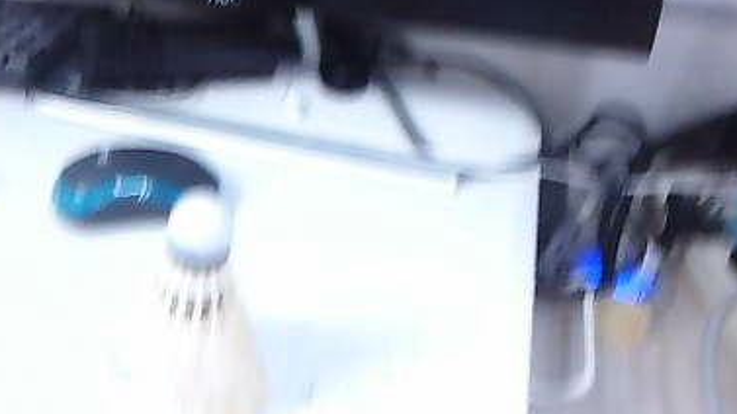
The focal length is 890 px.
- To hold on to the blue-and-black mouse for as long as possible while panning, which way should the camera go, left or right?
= left
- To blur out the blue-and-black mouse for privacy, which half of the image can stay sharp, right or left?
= right
